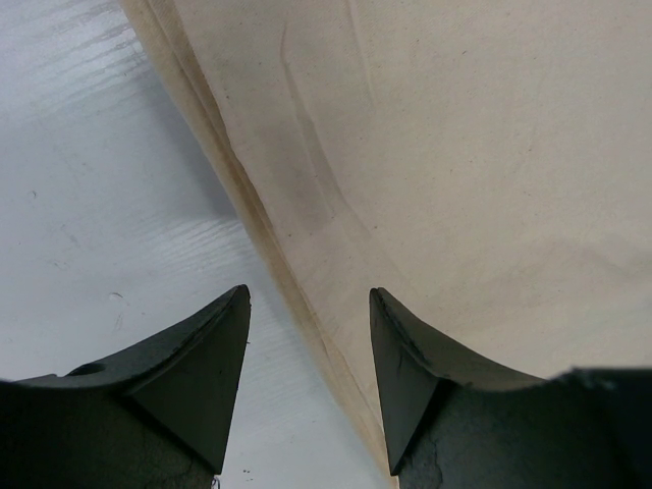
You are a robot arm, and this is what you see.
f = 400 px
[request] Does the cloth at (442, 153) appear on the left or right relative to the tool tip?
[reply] right
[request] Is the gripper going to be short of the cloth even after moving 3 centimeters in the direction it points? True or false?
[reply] True.
